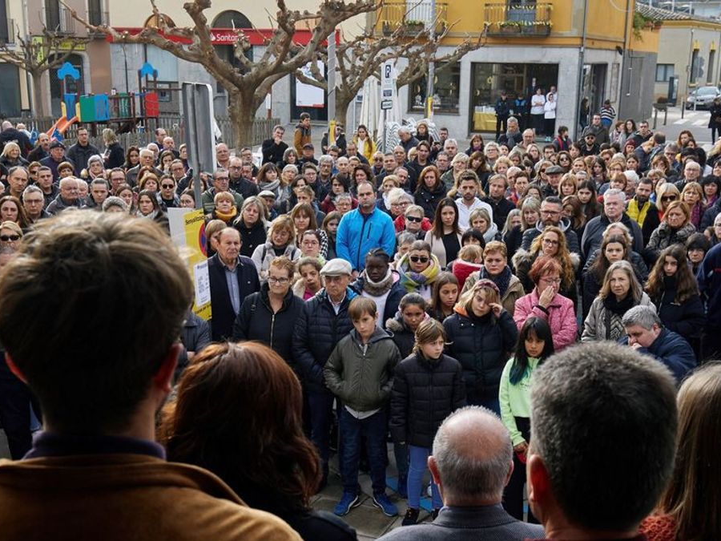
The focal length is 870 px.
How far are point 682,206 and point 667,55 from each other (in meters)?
52.2

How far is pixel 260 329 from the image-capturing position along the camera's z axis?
689 cm

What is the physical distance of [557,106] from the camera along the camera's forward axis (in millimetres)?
33056

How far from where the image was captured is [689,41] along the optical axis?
5649cm

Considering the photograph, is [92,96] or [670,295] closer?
[670,295]

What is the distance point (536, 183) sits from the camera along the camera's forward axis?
39.6ft

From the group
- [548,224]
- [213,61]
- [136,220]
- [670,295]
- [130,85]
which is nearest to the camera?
[136,220]

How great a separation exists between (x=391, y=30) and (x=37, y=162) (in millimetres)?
22705

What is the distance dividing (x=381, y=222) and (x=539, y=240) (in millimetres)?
1860

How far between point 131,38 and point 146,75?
56.1 feet

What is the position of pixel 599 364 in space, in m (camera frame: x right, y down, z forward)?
(0.51, 0.20, 1.85)

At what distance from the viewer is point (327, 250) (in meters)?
9.44

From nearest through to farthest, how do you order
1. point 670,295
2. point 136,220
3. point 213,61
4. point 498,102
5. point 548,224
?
point 136,220
point 670,295
point 548,224
point 213,61
point 498,102

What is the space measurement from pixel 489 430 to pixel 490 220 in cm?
632

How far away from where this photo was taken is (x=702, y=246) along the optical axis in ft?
27.6

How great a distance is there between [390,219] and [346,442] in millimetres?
3549

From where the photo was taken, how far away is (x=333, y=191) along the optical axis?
1194 centimetres

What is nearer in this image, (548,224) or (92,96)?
(548,224)

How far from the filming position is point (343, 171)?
43.4 feet

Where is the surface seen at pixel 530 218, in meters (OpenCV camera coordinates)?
(1.83, -0.56, 9.34)

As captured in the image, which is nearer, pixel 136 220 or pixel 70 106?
pixel 136 220

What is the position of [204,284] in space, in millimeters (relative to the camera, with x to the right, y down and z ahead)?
(-1234, 114, 6928)

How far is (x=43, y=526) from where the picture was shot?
1.35 metres
